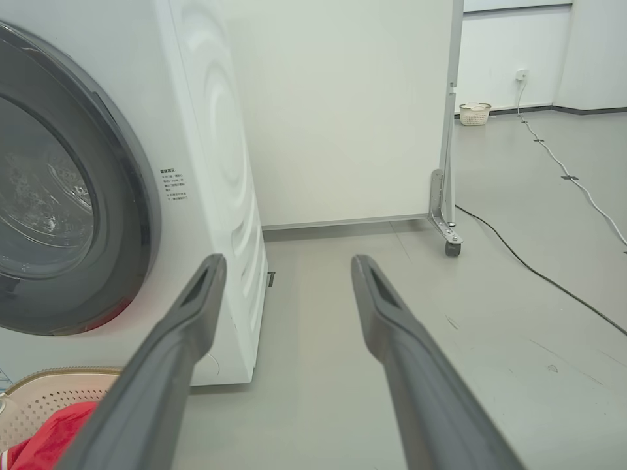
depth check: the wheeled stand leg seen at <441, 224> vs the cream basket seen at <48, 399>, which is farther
wheeled stand leg

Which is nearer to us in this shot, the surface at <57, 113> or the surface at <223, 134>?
surface at <57, 113>

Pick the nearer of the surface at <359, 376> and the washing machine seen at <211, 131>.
washing machine seen at <211, 131>

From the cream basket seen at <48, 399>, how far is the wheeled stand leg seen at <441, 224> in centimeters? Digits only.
117.8

